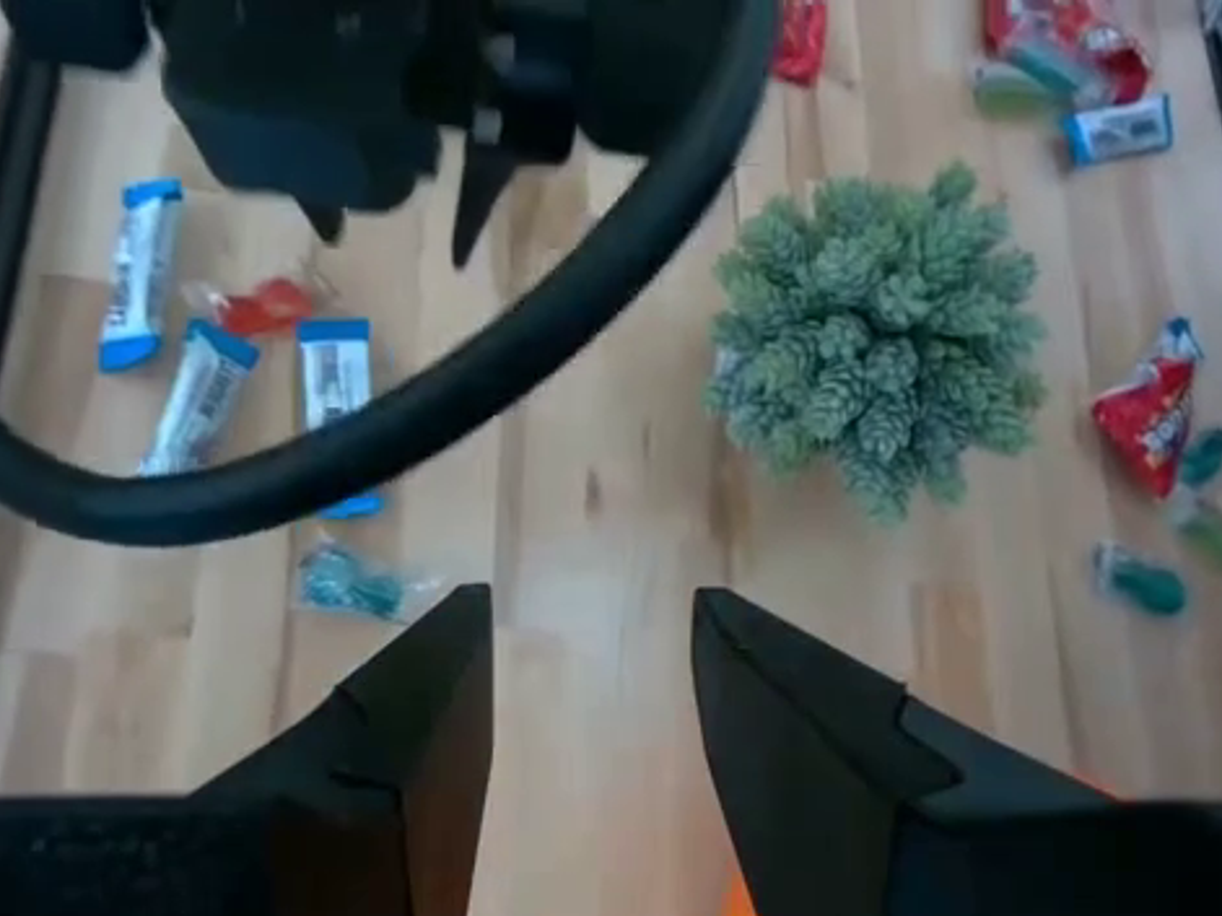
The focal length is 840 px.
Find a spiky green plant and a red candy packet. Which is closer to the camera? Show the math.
Spiky green plant: pixel (880, 336), depth ~ 33.7 cm
Red candy packet: pixel (1145, 411), depth ~ 46.0 cm
Comparison: 33.7 < 46.0
Closer to the camera: spiky green plant
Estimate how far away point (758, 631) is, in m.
0.090
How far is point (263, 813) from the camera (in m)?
0.035
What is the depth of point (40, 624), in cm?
35.3
